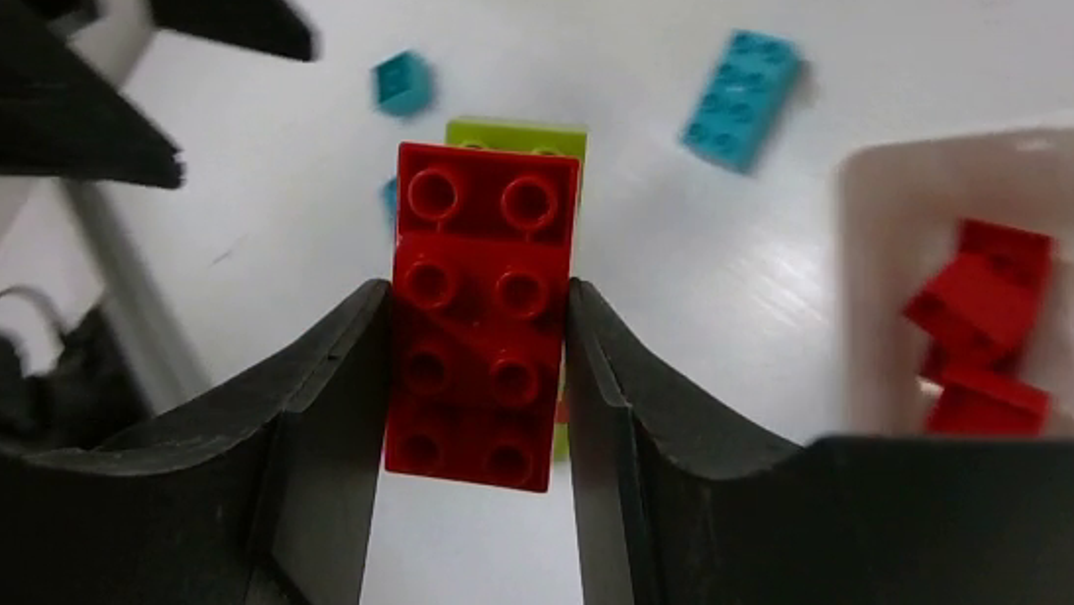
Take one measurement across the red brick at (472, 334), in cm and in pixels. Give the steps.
Real size ≈ 6.0 cm
Endpoints: (459, 479), (490, 152)
Size in the image = √((490 − 459)² + (479 − 152)²) = 328 px
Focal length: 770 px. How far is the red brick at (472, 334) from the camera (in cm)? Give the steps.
Distance = focal length × real size / size in the image = 770 × 6.0 / 328 = 14.1 cm
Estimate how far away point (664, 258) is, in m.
0.385
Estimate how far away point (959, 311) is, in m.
0.258
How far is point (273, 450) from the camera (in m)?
0.074
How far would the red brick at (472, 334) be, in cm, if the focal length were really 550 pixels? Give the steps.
Distance = focal length × real size / size in the image = 550 × 6.0 / 328 = 10.1 cm
